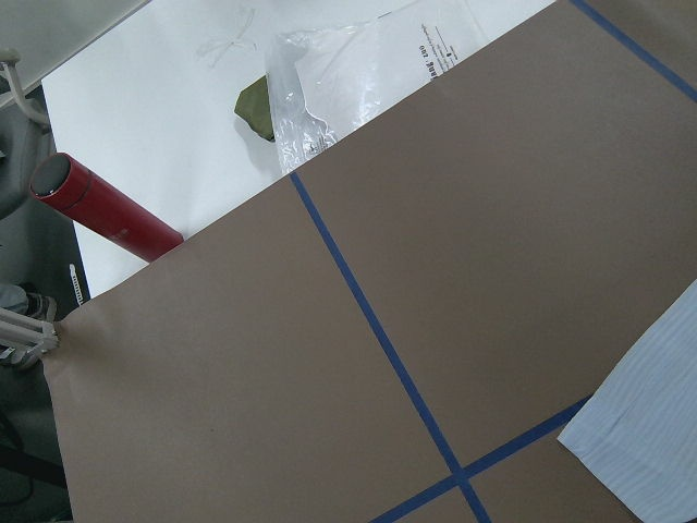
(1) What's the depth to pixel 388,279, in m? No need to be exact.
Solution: ~0.55 meters.
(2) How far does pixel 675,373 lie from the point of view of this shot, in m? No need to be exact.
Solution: ~0.43 meters.
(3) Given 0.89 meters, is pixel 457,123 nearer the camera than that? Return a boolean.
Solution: True
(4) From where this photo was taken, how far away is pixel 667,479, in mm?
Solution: ~403 millimeters.
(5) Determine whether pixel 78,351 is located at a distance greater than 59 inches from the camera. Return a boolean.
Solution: False
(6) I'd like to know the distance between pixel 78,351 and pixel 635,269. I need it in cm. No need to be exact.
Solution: ~65 centimeters.
